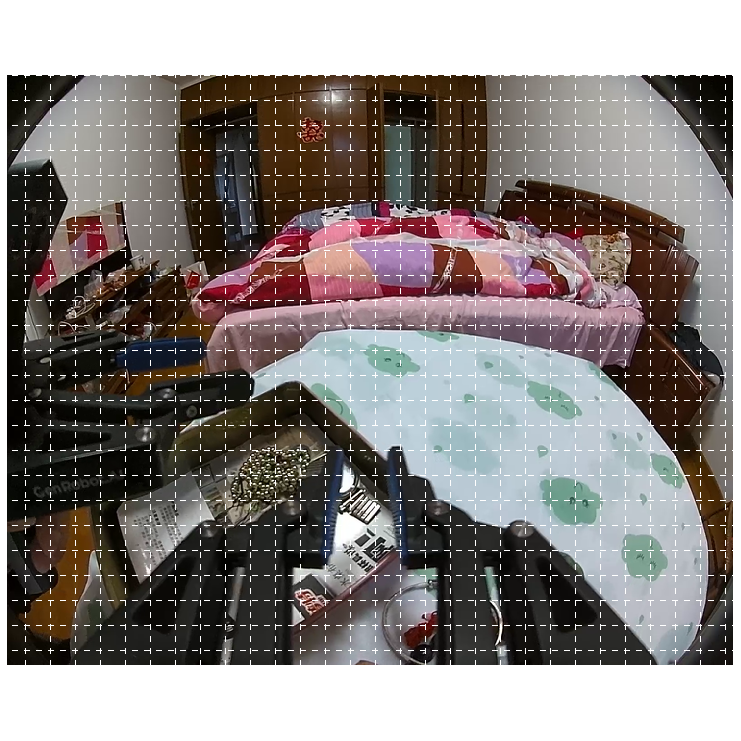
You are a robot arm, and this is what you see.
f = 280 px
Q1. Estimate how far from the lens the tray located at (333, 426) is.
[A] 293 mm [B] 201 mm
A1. B

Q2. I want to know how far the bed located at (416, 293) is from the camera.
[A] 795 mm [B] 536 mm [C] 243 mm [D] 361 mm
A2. A

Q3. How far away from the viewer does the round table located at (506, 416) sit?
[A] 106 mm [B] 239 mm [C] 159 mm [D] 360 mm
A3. B

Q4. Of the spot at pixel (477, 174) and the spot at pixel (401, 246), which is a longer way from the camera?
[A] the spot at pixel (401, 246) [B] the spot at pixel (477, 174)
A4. B

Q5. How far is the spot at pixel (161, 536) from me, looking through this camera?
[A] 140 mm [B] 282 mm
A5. A

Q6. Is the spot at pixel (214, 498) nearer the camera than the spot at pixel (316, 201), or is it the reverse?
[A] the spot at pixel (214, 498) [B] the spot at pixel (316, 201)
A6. A

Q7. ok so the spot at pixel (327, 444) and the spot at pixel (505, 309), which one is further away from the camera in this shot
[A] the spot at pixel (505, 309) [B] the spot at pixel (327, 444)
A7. A

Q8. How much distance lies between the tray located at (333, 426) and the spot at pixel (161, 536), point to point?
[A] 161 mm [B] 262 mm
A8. A

